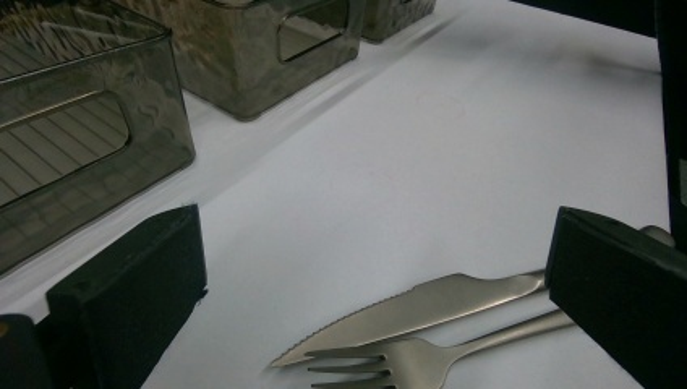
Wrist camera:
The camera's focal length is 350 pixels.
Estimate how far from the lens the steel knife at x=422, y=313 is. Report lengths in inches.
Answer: Roughly 6.4 in from the viewpoint.
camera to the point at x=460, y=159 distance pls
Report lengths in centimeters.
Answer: It's 24.6 cm away.
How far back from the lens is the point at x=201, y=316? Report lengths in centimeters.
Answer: Somewhere near 15.2 cm.
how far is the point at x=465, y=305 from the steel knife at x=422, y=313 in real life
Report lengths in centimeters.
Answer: I'd say 2.3 cm.
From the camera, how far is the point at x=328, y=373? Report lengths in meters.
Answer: The camera is 0.141 m from the point at x=328, y=373.
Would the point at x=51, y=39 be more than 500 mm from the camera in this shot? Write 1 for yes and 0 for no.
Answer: 0
